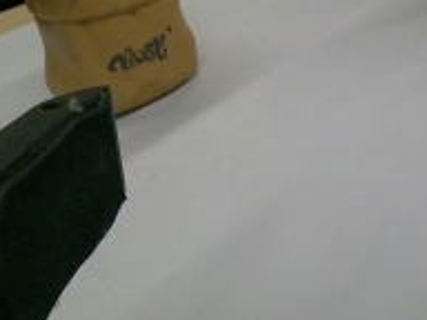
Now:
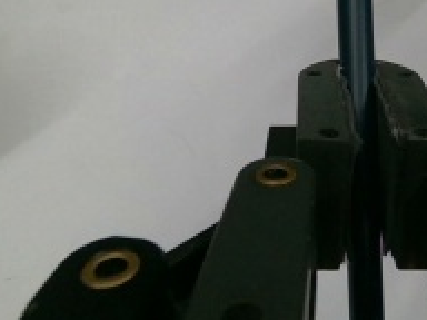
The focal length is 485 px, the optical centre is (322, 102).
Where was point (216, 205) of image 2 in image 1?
[364, 125]
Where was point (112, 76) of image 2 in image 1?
[283, 58]
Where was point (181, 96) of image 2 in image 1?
[332, 67]
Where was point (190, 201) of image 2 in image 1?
[345, 122]
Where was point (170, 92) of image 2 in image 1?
[324, 65]
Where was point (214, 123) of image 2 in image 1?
[358, 81]
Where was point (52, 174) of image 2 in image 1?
[252, 110]
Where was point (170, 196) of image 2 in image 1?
[331, 120]
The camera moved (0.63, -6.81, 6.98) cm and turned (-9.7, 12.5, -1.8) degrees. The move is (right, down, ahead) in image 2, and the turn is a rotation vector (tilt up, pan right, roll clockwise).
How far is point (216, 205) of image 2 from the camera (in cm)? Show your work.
In image 1: (364, 125)
Lens distortion: small
Without the rotation = (364, 125) rotated by (9.7, -12.5, 1.8) degrees = (258, 42)
Shift in y = 42 - 205 = -163 px
Pixels from centre = 42 - 102 = -60 px
Depth = (focal length × move down - pixels from centre × move ahead) / shift = (485 × (-6.81) - (-60) × 6.98) / (-163) = (-3302.85 - (-418.8)) / (-163) = -2884.05 / (-163) = 17.7 cm
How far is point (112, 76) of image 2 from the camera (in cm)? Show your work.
In image 1: (283, 58)
Lens distortion: small
Without the rotation = (283, 58) rotated by (9.7, -12.5, 1.8) degrees = (172, -34)
Shift in y = -34 - 76 = -110 px
Pixels from centre = -34 - 102 = -136 px
Depth = (focal length × move down - pixels from centre × move ahead) / shift = (485 × (-6.81) - (-136) × 6.98) / (-110) = (-3302.85 - (-949.28)) / (-110) = -2353.57 / (-110) = 21.4 cm
